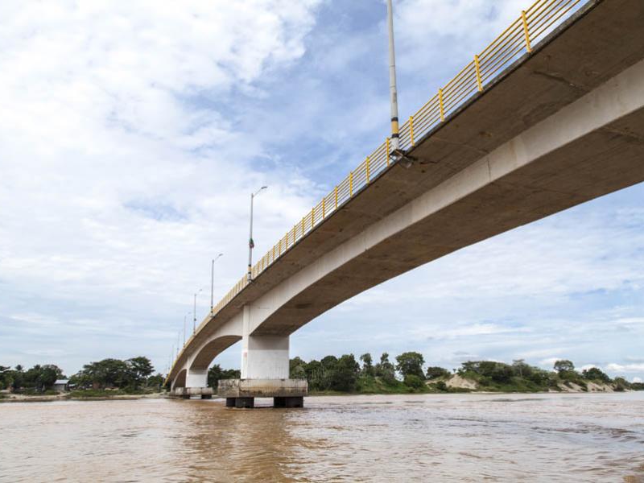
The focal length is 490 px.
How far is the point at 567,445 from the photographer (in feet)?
46.2

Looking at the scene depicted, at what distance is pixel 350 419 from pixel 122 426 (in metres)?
11.6

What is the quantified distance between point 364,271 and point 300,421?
815cm

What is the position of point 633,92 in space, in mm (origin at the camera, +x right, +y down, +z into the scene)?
(6964, -3333, 10950)

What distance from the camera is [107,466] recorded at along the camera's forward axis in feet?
37.5

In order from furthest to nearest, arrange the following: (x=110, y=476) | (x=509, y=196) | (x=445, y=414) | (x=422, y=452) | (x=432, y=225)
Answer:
(x=445, y=414), (x=432, y=225), (x=509, y=196), (x=422, y=452), (x=110, y=476)

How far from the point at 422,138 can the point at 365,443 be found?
370 inches

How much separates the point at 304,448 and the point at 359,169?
10914mm

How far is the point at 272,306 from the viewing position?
33561mm

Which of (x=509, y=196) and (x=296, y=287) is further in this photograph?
(x=296, y=287)

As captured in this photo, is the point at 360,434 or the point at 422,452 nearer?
the point at 422,452

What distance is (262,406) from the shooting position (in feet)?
135

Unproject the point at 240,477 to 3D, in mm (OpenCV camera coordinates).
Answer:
(-1561, 4521, 9451)

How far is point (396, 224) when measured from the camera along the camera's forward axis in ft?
66.5

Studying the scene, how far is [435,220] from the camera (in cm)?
1847

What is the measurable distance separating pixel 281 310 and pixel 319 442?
17.7 m

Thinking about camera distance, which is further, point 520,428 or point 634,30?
point 520,428

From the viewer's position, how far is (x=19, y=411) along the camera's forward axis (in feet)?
135

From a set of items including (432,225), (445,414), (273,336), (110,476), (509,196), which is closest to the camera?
(110,476)

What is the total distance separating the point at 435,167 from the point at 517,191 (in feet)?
8.91

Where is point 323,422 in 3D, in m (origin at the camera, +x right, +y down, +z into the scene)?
(0.06, 8.64, 23.58)

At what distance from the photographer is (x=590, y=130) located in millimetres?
11876

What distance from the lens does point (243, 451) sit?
44.0 feet
